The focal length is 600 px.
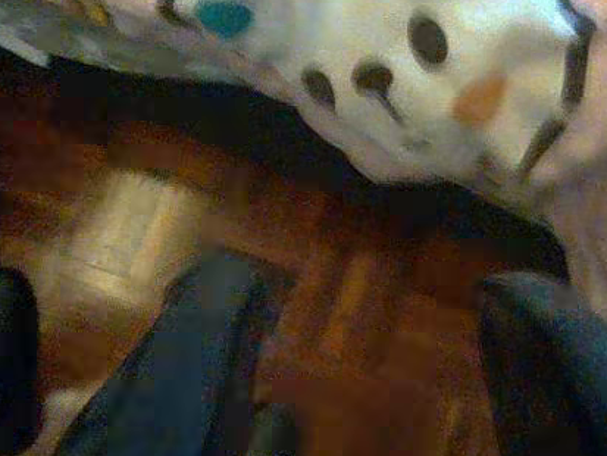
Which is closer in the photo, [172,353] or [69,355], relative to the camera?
[172,353]

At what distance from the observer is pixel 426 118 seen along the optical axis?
9.39 inches

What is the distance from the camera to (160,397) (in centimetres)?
6.2

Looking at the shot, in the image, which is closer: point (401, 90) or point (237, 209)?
point (401, 90)

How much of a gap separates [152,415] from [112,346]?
644mm

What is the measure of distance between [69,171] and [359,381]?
0.398 metres

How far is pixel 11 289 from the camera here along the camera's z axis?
0.650 metres

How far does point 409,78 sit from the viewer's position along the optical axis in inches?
9.18

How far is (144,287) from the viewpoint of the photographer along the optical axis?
663 millimetres

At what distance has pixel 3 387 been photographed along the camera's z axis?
0.604 m

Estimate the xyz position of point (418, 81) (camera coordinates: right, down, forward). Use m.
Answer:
(0.045, -0.057, 0.232)

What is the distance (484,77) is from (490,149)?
0.031 metres

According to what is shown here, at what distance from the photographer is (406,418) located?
65.8cm

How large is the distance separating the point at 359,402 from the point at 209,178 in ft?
0.995

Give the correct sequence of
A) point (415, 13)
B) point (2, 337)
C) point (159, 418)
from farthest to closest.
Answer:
1. point (2, 337)
2. point (415, 13)
3. point (159, 418)

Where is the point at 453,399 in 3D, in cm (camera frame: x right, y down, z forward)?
(17.2, 19.7, 65.8)

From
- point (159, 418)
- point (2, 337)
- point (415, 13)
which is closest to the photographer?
point (159, 418)

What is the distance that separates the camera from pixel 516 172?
0.238m

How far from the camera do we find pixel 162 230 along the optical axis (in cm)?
66.4

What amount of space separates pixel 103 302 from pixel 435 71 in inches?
21.01

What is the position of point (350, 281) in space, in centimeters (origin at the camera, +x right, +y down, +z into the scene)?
(5.3, 6.2, 66.5)

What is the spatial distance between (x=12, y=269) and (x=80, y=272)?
0.072 m

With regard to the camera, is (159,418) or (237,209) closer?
(159,418)
